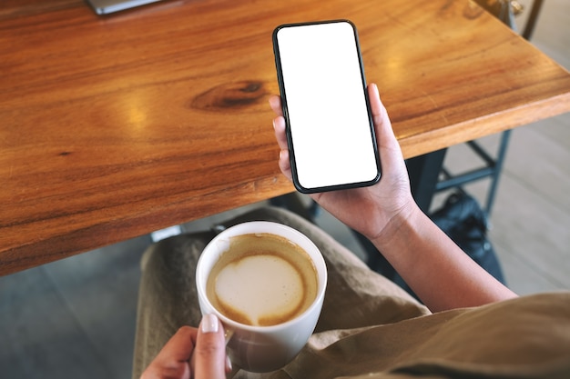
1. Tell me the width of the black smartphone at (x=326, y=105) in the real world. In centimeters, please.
Around 7.0 cm.
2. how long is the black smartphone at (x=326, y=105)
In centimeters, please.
Around 14.0 cm.
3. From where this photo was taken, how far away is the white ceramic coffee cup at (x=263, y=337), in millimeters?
Around 585 mm.
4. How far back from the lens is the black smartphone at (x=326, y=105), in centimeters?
Around 68.5 cm.
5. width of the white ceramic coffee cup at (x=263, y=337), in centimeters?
Around 9.0 cm.
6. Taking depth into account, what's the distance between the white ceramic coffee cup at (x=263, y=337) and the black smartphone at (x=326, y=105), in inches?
Around 8.2 in.
